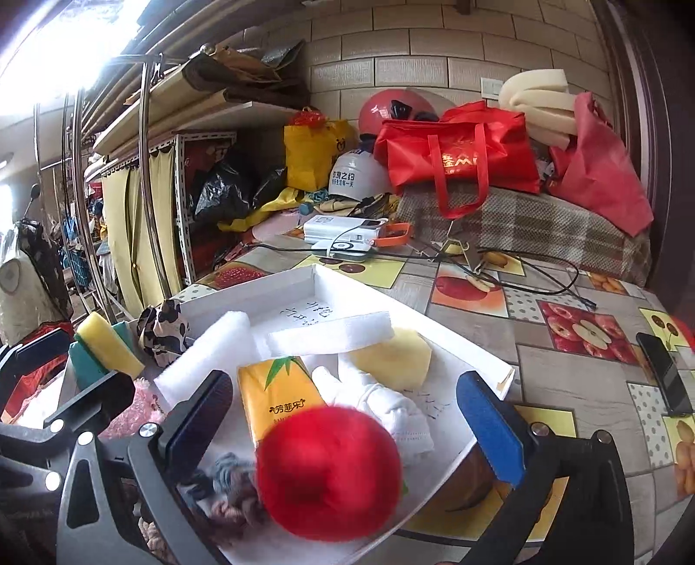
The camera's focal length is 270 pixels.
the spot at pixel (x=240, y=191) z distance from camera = 80 cm.
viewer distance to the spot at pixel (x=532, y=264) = 41 cm.
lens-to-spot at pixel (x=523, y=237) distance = 51 cm.
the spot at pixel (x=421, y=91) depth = 61 cm.
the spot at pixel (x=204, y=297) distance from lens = 24 cm.
